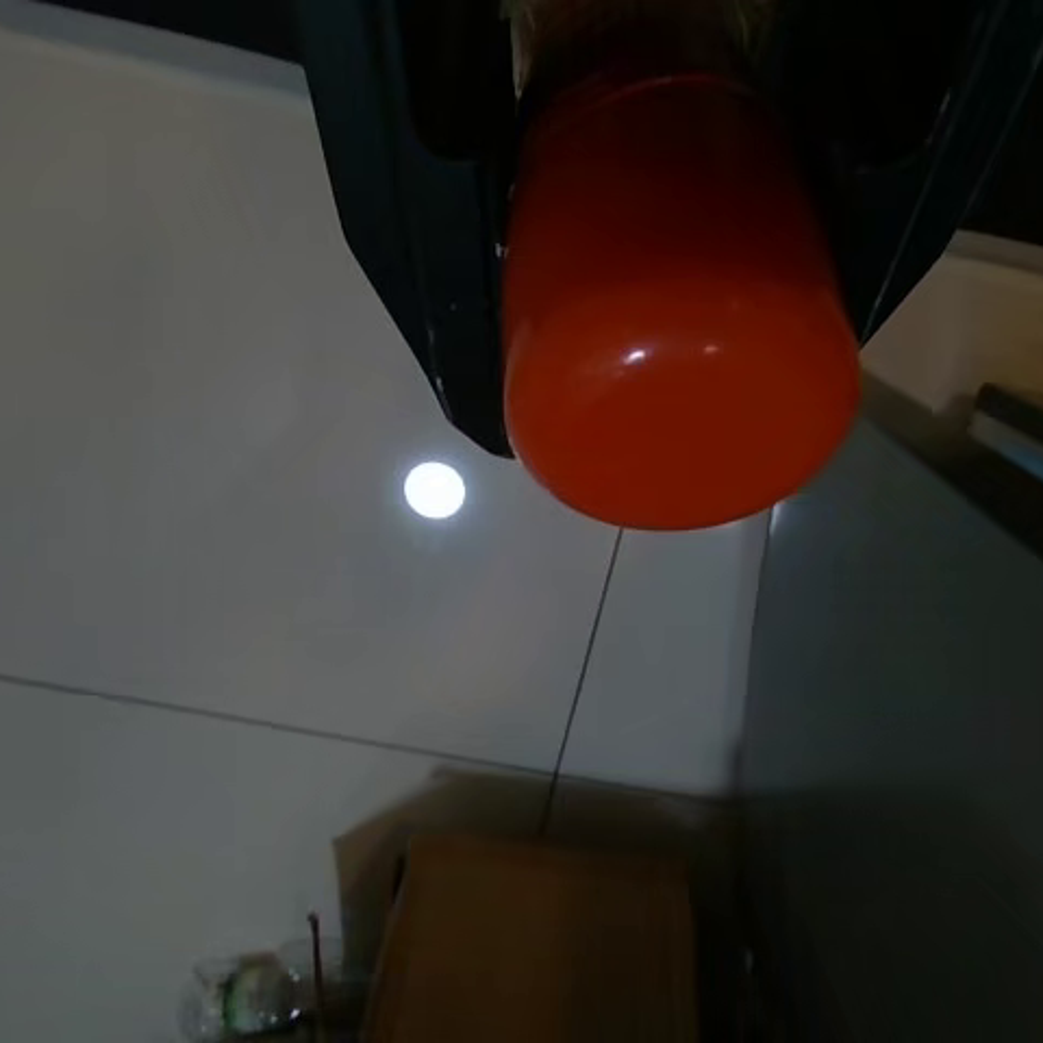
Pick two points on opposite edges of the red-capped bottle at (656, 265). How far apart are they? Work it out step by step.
Real size ≈ 2.5 cm
Edges: (505, 265), (831, 265)
Apparent size = 831 - 505 = 326 px
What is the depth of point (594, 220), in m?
0.063
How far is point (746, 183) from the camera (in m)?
0.064
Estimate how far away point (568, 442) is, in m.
0.065
